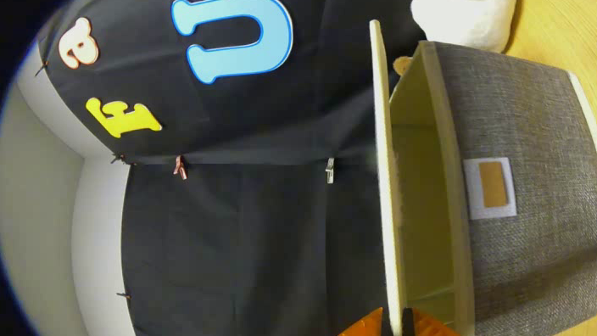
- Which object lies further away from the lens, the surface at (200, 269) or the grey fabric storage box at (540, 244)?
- The surface at (200, 269)
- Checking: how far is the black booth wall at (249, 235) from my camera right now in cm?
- 107.8 cm
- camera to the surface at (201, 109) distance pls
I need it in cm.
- 95.6 cm
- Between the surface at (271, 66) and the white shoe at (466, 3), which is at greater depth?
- The surface at (271, 66)
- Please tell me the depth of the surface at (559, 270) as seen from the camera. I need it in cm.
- 11.6 cm
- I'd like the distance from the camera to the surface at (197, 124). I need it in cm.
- 104.4 cm
